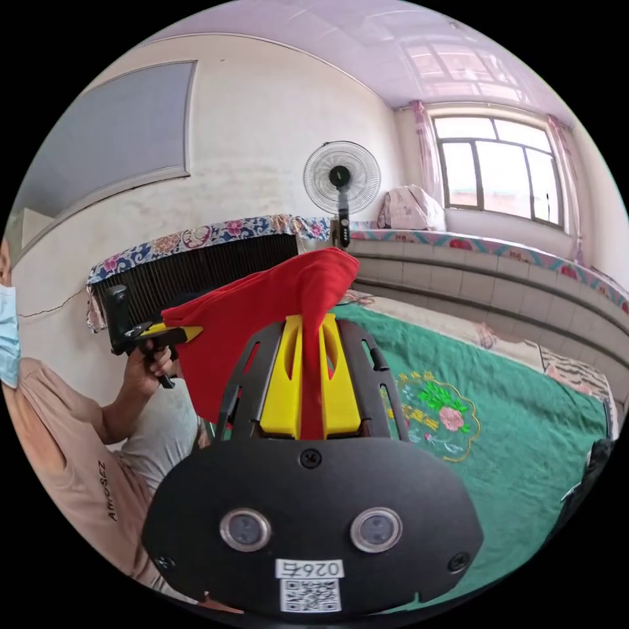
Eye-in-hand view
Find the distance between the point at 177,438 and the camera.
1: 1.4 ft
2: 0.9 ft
1
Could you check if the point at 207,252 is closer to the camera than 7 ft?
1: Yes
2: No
1
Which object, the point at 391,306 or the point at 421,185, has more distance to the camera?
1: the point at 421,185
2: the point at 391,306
1
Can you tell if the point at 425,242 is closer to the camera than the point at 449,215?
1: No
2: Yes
2
